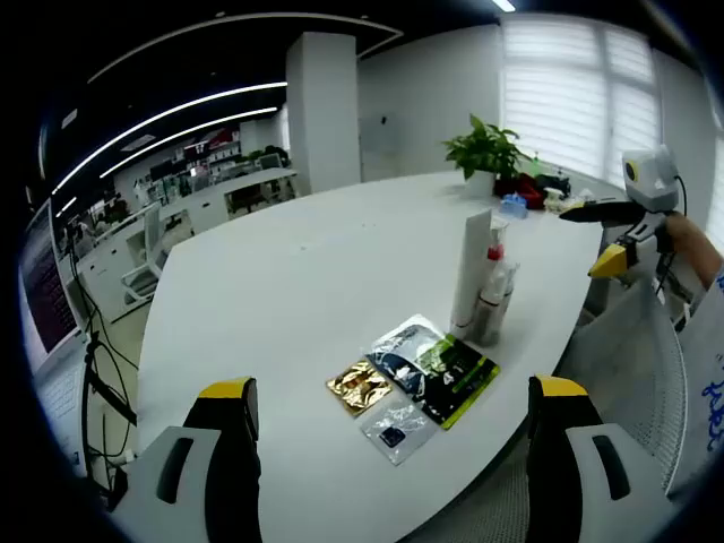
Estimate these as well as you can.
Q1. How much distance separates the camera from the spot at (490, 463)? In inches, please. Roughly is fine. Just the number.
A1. 7

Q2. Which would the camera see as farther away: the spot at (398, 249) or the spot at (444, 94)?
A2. spot at (444, 94)

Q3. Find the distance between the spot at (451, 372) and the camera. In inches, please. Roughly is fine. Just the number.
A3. 11

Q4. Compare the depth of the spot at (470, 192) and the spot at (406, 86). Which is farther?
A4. spot at (406, 86)

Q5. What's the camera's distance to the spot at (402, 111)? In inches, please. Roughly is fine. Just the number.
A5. 99

